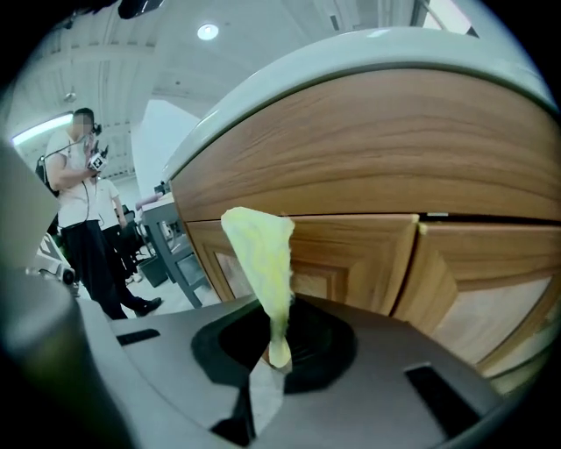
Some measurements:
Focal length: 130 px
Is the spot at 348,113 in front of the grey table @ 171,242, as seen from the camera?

Yes

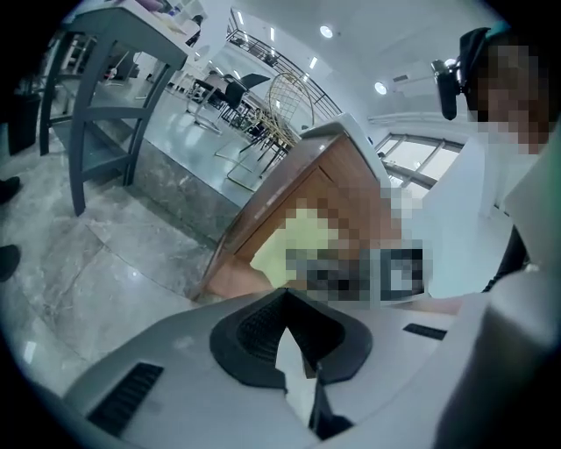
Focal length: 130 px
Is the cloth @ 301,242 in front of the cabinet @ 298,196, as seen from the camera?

Yes

